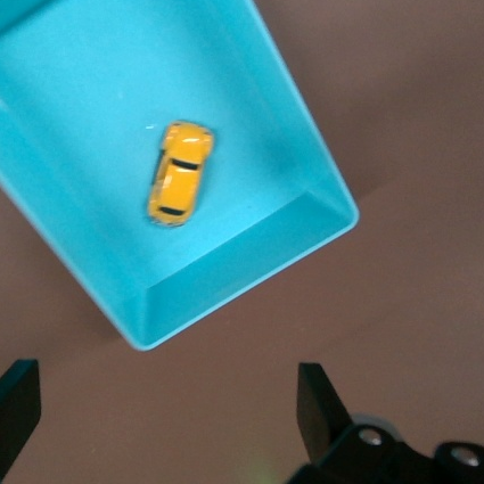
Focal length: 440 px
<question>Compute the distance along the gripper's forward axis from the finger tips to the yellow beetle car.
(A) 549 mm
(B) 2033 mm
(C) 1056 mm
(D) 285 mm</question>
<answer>(D)</answer>
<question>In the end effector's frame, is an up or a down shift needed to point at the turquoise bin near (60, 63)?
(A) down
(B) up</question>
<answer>(B)</answer>
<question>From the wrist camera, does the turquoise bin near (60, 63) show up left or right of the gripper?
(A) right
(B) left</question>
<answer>(B)</answer>
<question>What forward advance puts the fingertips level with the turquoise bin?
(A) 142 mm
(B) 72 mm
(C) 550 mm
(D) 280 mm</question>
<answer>(D)</answer>
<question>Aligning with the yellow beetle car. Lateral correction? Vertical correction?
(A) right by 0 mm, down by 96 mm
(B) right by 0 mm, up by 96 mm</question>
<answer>(B)</answer>
